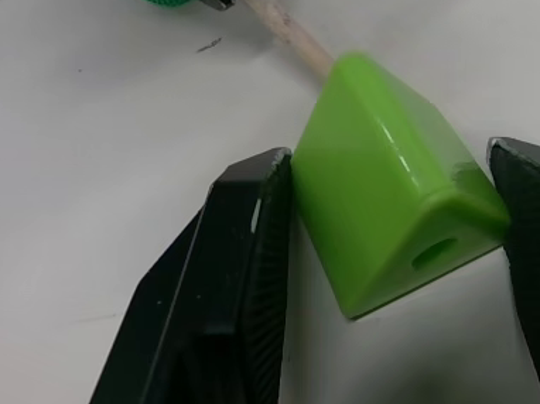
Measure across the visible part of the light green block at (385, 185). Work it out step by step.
Actual size ≈ 3.7 cm
Endpoints: (329, 77), (434, 280)
Size in pixels = √((434 - 329)² + (280 - 77)²) = 229 px
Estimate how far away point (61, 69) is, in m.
0.124
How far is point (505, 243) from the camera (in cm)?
9.1
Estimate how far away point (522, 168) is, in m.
0.083
